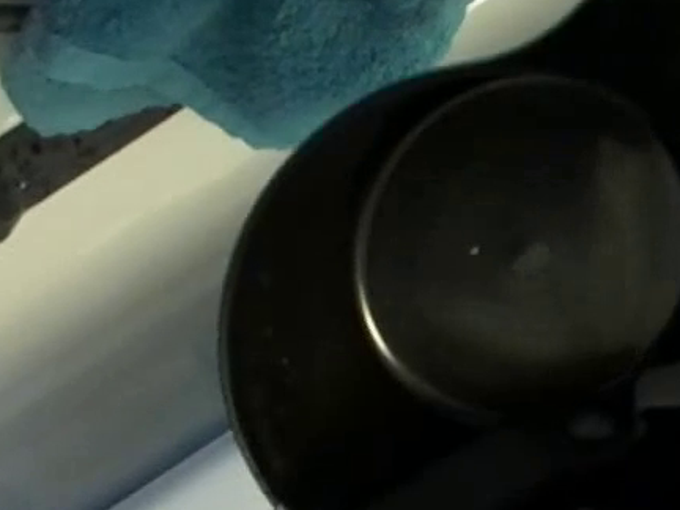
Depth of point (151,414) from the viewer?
15.8 in
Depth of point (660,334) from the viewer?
6.7 in
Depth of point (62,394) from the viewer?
16.6 in
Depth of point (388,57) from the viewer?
11.1 in
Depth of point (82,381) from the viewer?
16.5 in
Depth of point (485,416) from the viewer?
7.1 in
